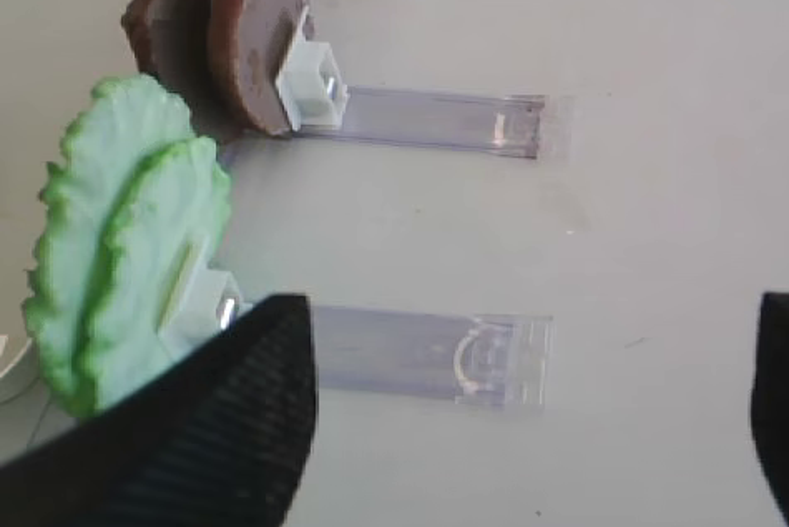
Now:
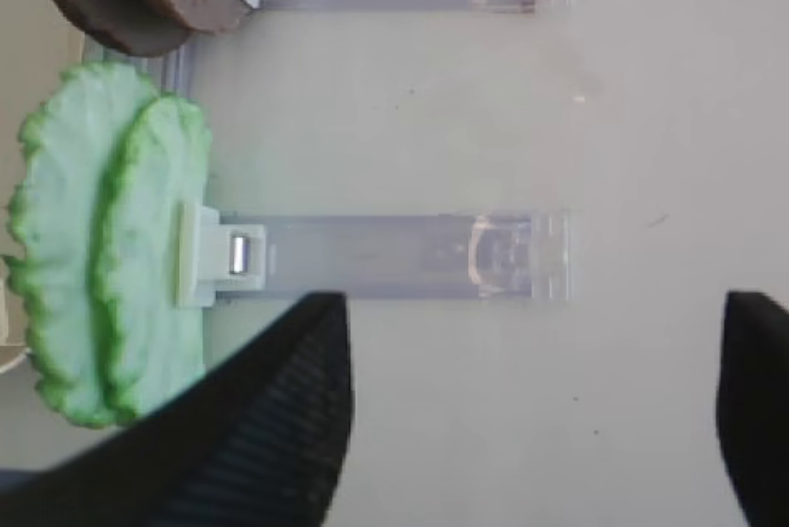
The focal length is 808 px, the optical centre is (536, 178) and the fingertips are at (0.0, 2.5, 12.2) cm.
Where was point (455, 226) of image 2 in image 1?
[441, 326]
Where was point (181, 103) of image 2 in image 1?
[216, 159]
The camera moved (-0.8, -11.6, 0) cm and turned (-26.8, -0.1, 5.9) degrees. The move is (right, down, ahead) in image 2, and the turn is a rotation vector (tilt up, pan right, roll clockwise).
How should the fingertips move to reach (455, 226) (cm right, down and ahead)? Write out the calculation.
In image 1: (441, 326)
Lens distortion: small
With the camera's turn undone = (441, 326) rotated by (26.8, 0.1, -5.9) degrees = (436, -50)
Shift in y = -50 − 226 = -276 px
Pixels from centre = -50 − 178 = -228 px
Depth = (focal length × move down − pixels from centre × move ahead) ÷ shift = (808 × (-11.6) − (-228) × 0) ÷ (-276) = (-9372.8 − 0) ÷ (-276) = -9372.8 ÷ (-276) = 34.0 cm
Right of the camera = (x − centre x) × depth ÷ focal length = (455 − 536) × 34.0 ÷ 808 = -3.4 cm
Down from the camera = (y − centre y) × depth ÷ focal length = (226 − 178) × 34.0 ÷ 808 = 2.0 cm
From the fingertips = (right, down, depth) − fingertips = (-3.4, 2.0, 34.0) − (0.0, 2.5, 12.2) = (-3.4, -0.5, 21.8) cm
Between the fingers? no
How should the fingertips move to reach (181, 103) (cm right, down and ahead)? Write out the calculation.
In image 1: (216, 159)
Lens distortion: small
With the camera's turn undone = (216, 159) rotated by (26.8, 0.1, -5.9) degrees = (157, -213)
Shift in y = -213 − 103 = -316 px
Pixels from centre = -213 − 178 = -391 px
Depth = (focal length × move down − pixels from centre × move ahead) ÷ shift = (808 × (-11.6) − (-391) × 0) ÷ (-316) = (-9372.8 − 0) ÷ (-316) = -9372.8 ÷ (-316) = 29.7 cm
Right of the camera ≈ -12.9 cm
Down from the camera ≈ -2.7 cm
From the fingertips = (right, down, depth) − fingertips = (-12.9, -2.7, 29.7) − (0.0, 2.5, 12.2) = (-12.9, -5.2, 17.5) cm
Between the fingers? no
